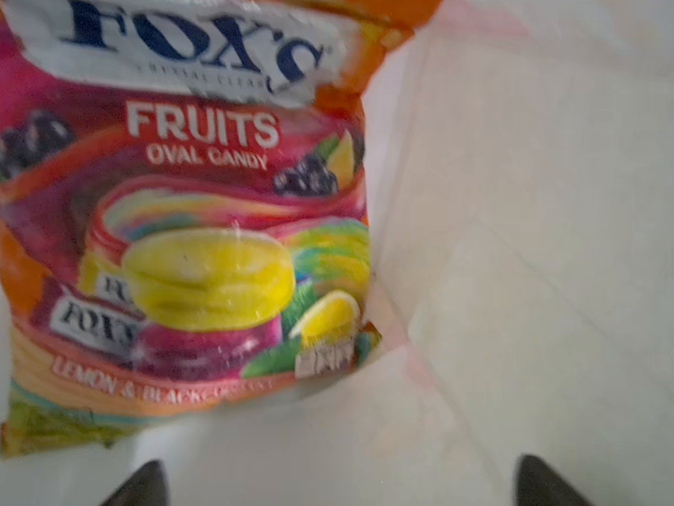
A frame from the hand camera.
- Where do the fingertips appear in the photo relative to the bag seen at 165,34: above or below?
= below
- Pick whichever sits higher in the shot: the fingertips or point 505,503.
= the fingertips
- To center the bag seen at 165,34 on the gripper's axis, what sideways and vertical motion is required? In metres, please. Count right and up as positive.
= [-0.055, 0.090]
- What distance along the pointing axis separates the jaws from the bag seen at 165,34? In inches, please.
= 3.2
